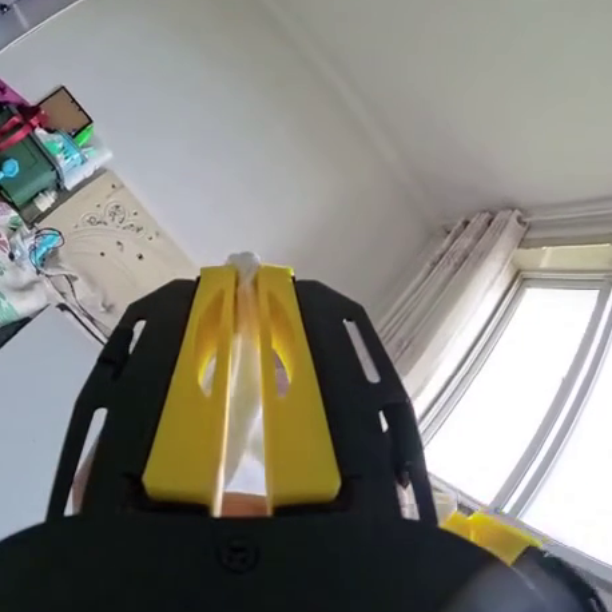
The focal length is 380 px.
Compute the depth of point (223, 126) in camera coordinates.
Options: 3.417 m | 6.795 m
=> 3.417 m
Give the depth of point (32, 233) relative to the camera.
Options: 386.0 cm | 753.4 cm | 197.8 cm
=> 197.8 cm
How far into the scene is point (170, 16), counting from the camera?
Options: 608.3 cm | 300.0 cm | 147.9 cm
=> 300.0 cm
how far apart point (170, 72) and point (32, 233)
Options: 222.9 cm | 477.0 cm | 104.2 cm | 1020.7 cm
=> 222.9 cm
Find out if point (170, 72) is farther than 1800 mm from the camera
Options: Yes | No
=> Yes
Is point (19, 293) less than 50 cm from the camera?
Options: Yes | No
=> No
